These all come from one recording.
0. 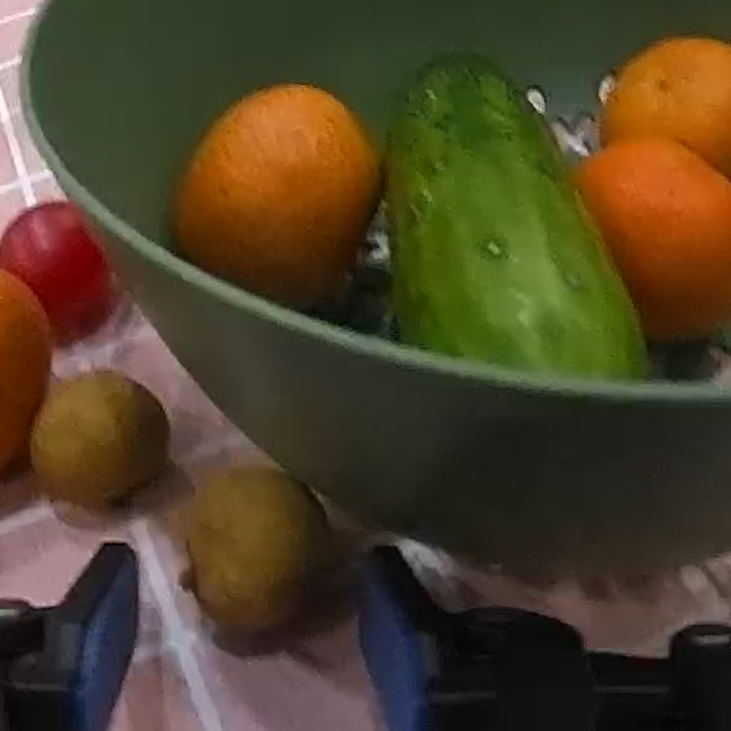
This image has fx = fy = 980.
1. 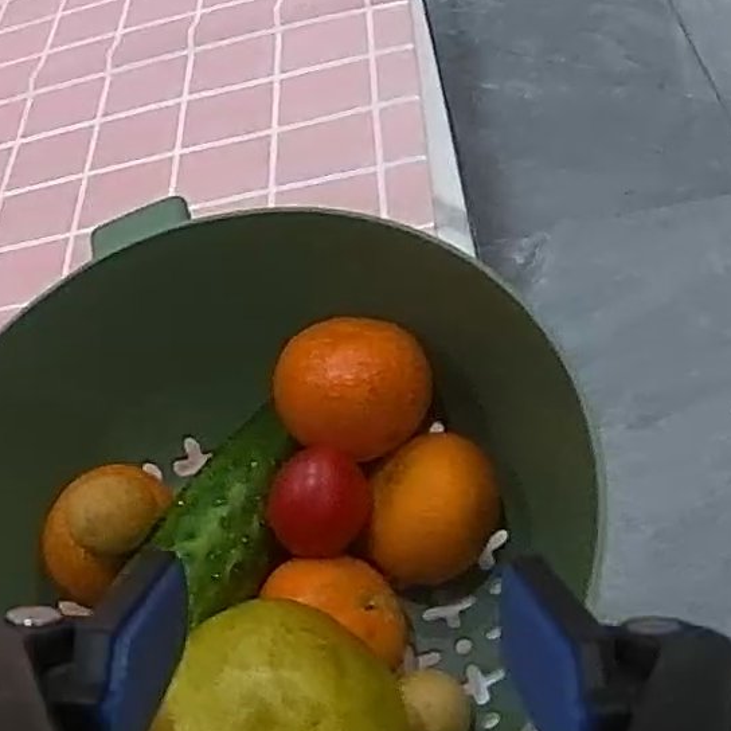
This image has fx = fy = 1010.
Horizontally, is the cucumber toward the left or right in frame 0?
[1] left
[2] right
[2]
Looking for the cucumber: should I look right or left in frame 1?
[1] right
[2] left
[2]
